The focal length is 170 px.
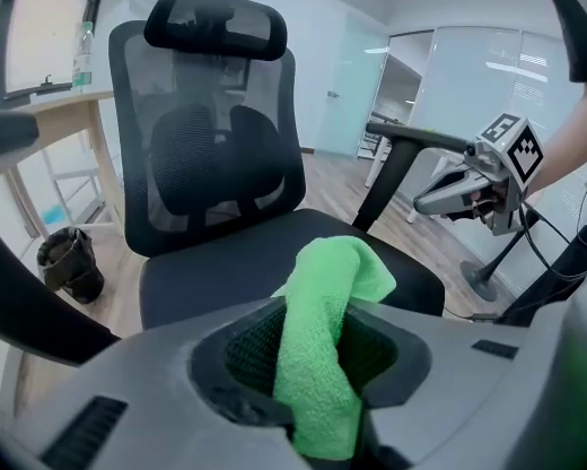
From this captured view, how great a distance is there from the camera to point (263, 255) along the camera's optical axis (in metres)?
0.297

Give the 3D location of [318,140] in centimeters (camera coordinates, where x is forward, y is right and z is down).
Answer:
(255.3, 40.8, -157.4)

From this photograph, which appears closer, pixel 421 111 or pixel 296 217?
pixel 296 217

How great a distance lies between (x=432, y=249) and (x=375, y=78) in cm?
283.2

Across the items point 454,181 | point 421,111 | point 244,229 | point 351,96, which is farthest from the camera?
point 351,96

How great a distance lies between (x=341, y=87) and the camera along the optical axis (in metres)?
2.004

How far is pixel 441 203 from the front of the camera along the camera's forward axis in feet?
0.564

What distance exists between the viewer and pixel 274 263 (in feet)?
0.933

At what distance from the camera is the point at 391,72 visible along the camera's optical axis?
6.300 feet

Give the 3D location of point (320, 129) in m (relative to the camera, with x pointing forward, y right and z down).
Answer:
(2.421, 0.411, -1.712)

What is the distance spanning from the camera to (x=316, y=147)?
103.17 inches

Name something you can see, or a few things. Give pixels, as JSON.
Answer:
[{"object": "mesh backrest", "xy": [202, 155]}, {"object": "bottle", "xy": [84, 53]}, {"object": "dark bin", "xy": [67, 263]}]

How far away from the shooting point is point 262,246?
0.312 meters

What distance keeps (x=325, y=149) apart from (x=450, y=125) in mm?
1927

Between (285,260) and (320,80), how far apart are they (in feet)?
9.284

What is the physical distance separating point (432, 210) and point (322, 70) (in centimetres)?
285.7

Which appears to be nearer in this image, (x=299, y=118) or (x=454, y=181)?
(x=454, y=181)

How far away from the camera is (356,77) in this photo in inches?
75.21
